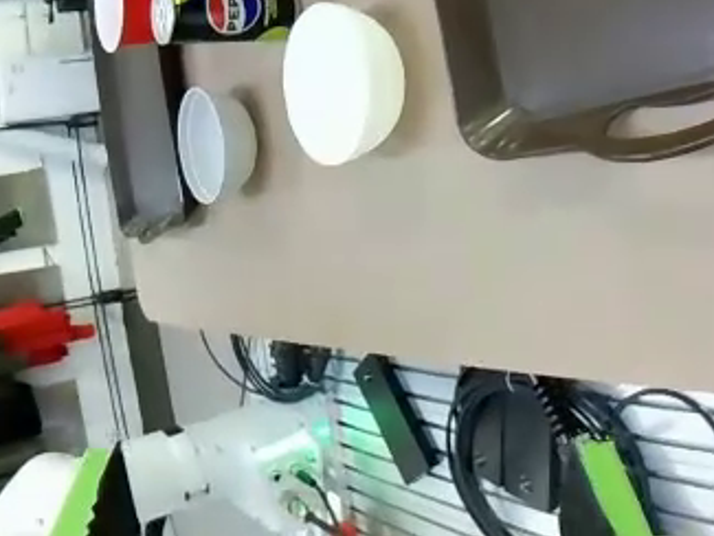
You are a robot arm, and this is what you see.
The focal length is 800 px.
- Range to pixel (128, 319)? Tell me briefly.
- The camera is 402.7 cm from pixel (128, 319).
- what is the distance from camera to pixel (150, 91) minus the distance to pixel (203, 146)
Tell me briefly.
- Looks like 18.0 cm.
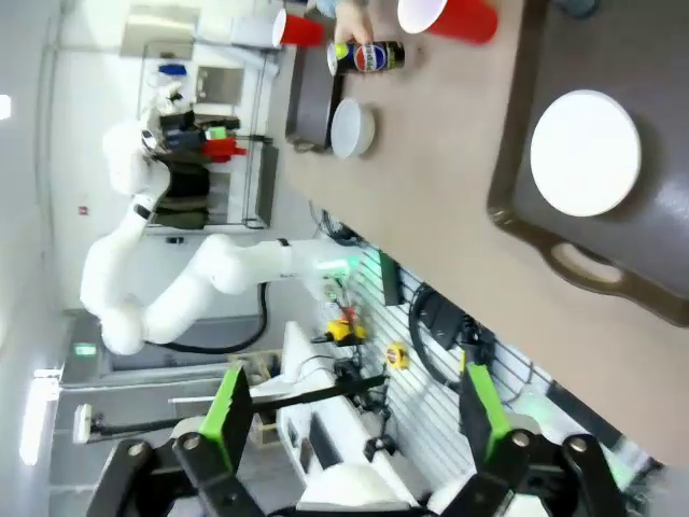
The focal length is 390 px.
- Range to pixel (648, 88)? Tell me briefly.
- The camera is 26.1 cm from pixel (648, 88).
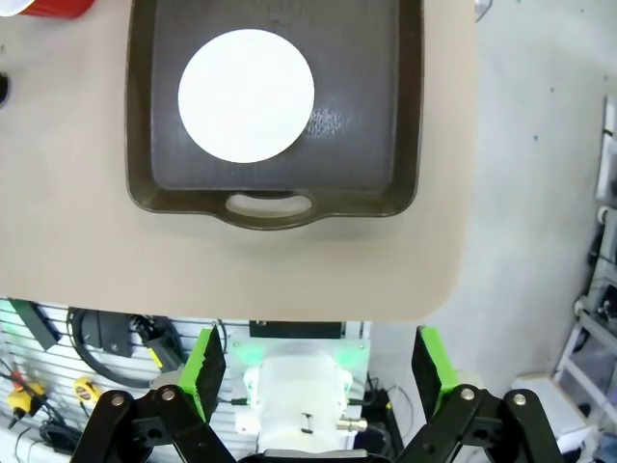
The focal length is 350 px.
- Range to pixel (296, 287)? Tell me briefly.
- The camera is 38.2 cm from pixel (296, 287).
